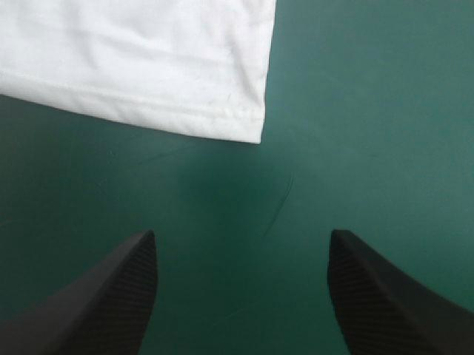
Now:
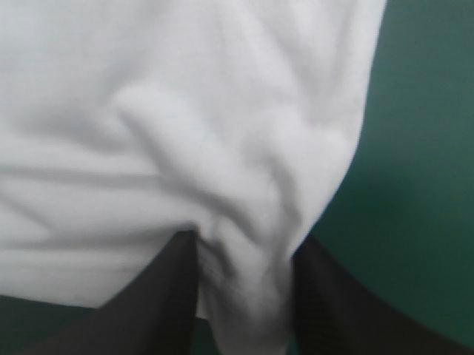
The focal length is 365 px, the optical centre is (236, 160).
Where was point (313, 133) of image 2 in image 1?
[246, 26]
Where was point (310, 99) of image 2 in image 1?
[245, 11]
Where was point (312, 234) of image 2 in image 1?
on the gripper
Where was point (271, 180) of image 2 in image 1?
[228, 47]
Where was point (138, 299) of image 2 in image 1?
on the gripper
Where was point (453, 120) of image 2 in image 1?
[307, 26]
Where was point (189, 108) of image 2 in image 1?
[192, 12]
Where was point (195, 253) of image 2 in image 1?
on the gripper
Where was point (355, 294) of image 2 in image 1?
on the gripper
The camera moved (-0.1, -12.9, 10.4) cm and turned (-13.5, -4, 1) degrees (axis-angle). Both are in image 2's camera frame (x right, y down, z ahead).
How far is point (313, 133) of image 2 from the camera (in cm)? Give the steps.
Same point in image 1: (246, 26)
Lens distortion: small
Without the rotation = (246, 26) rotated by (13.5, 4, -1) degrees = (271, -84)
Disparity in y = -84 − 133 = -217 px
Pixels from centre = -84 − 160 = -244 px
Depth = (focal length × move down − pixels from centre × move ahead) ÷ disparity = (365 × (-12.9) − (-244) × 10.4) ÷ (-217) = (-4708.5 − (-2537.6)) ÷ (-217) = -2170.9 ÷ (-217) = 10.0 cm
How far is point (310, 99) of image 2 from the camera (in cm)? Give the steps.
Same point in image 1: (245, 11)
Lens distortion: small
Without the rotation = (245, 11) rotated by (13.5, 4, -1) degrees = (270, -104)
Disparity in y = -104 − 99 = -203 px
Pixels from centre = -104 − 160 = -264 px
Depth = (focal length × move down − pixels from centre × move ahead) ÷ disparity = (365 × (-12.9) − (-264) × 10.4) ÷ (-203) = (-4708.5 − (-2745.6)) ÷ (-203) = -1962.9 ÷ (-203) = 9.7 cm
